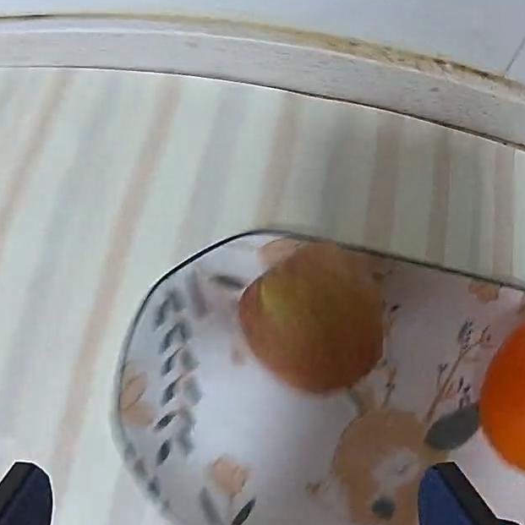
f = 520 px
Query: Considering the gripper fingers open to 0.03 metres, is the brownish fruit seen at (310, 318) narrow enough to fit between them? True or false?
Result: False
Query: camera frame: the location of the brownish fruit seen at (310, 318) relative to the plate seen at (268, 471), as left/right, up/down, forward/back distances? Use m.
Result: Right 0.014 metres / up 0.077 metres / back 0.042 metres
